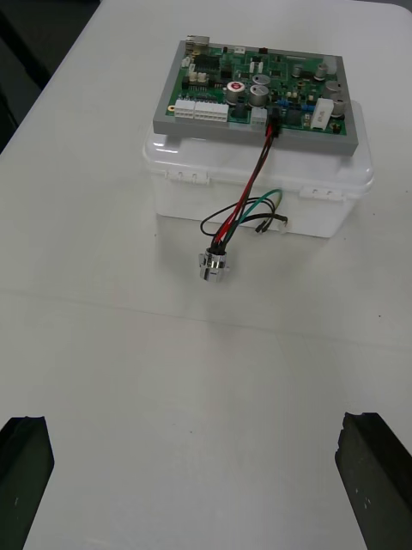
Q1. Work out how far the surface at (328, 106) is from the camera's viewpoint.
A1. I'd estimate 29.7 centimeters.

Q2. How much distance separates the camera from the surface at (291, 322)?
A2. About 37.8 centimeters from the camera.

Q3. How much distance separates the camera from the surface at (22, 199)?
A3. Depth: 46.3 centimeters.

